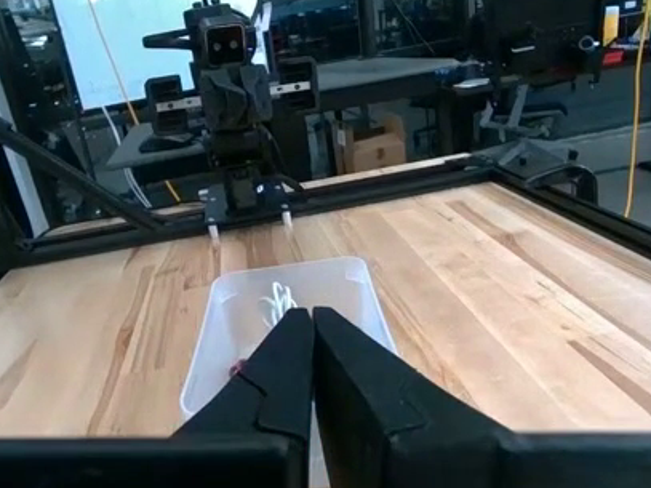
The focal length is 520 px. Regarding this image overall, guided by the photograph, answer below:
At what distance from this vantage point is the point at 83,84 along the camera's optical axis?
2873 millimetres

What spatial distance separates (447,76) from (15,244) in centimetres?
91.0

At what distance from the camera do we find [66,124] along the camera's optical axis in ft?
10.941

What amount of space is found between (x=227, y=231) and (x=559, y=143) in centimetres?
326.2

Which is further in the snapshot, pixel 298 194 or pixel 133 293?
pixel 298 194

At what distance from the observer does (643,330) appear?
41.1 cm

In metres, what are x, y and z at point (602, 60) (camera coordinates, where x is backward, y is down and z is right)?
(-2.235, -0.756, 1.124)

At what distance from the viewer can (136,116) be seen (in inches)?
115.22

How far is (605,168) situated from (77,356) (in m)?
3.419

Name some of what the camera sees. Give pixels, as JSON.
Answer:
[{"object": "bin", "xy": [344, 293]}]

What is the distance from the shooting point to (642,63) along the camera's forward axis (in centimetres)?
235.6

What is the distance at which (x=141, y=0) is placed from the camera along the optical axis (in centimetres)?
276.0

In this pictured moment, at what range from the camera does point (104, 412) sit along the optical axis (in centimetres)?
38.6

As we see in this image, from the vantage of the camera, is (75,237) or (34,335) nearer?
(34,335)

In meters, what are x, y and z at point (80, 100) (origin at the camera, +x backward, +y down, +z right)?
(-2.904, -0.855, -1.452)

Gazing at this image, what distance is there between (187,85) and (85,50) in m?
0.651

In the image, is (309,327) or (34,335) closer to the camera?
(309,327)

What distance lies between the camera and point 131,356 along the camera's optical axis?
455 millimetres
